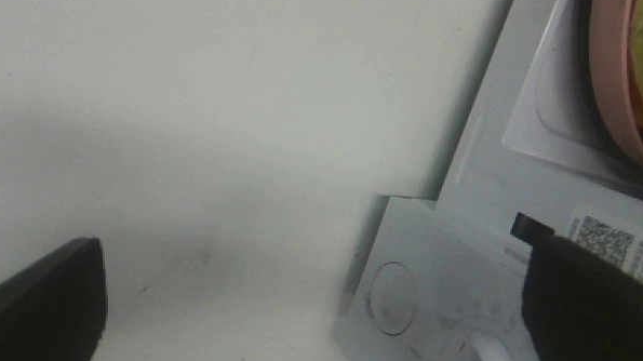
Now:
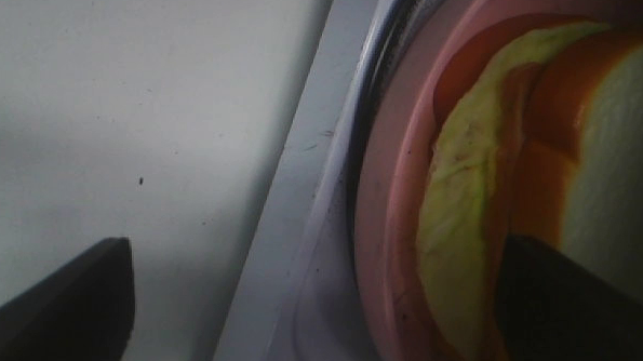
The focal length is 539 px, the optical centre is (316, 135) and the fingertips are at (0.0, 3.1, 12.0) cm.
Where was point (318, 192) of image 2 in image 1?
out of view
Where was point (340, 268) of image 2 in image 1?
[569, 52]
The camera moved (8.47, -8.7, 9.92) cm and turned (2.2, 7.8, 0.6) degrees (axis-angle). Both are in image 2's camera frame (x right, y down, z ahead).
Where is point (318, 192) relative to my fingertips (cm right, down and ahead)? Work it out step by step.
Match in image 1: out of view, so can't triangulate
Depth by eye ≈ 19.4 cm
Right of the camera = (x - centre x) · depth / focal length = (318 - 316) · 19.4 / 539 = 0.1 cm
Down from the camera = (y - centre y) · depth / focal length = (192 - 135) · 19.4 / 539 = 2.1 cm
From the fingertips = (right, down, depth) - fingertips = (0.1, 2.1, 19.4) - (0.0, 3.1, 12.0) = (0.1, -1.0, 7.4) cm
Is that point where the fingertips would close? no
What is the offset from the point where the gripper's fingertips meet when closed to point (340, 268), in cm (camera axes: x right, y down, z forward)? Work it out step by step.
Match in image 1: (569, 52)
Lens distortion: small
Without the rotation = (569, 52) rotated by (-2.2, -7.8, -0.6) degrees = (483, 75)
Shift in y = 75 - 268 = -193 px
Pixels from centre = 75 - 135 = -60 px
Depth = (focal length · move down - pixels from centre · move ahead) / shift = (539 · (-8.7) - (-60) · 9.92) / (-193) = (-4689.3 - (-595.2)) / (-193) = -4094.1 / (-193) = 21.2 cm
Right of the camera = (x - centre x) · depth / focal length = (340 - 316) · 21.2 / 539 = 0.9 cm
Down from the camera = (y - centre y) · depth / focal length = (268 - 135) · 21.2 / 539 = 5.2 cm
From the fingertips = (right, down, depth) - fingertips = (0.9, 5.2, 21.2) - (0.0, 3.1, 12.0) = (0.9, 2.1, 9.2) cm
Is that point where the fingertips would close? no
